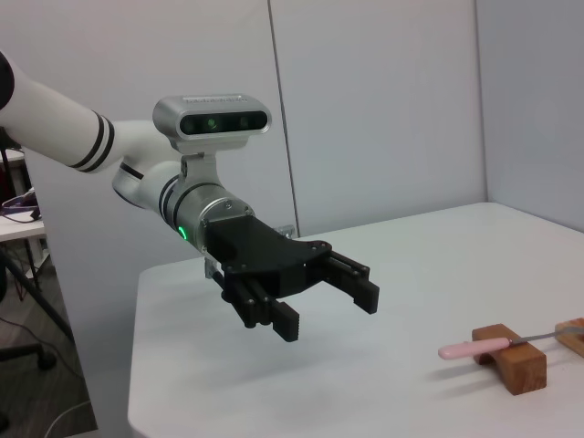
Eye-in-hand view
Question: How far does the camera sit from pixel column 222, row 130? A rough figure will do.
Answer: 47 cm

Question: Pixel column 442, row 46 is how far from the camera? A rough figure will do.
Answer: 90 cm

Question: dist pixel column 300, row 245 to pixel column 442, row 21? A rough figure will do.
Answer: 60 cm

Question: Can you tell if pixel column 485, row 387 is closer to the camera than pixel column 284, row 324? (Y/N)
Answer: N

Question: Depth reading at pixel column 300, row 245? A rough figure will do.
Answer: 44 cm

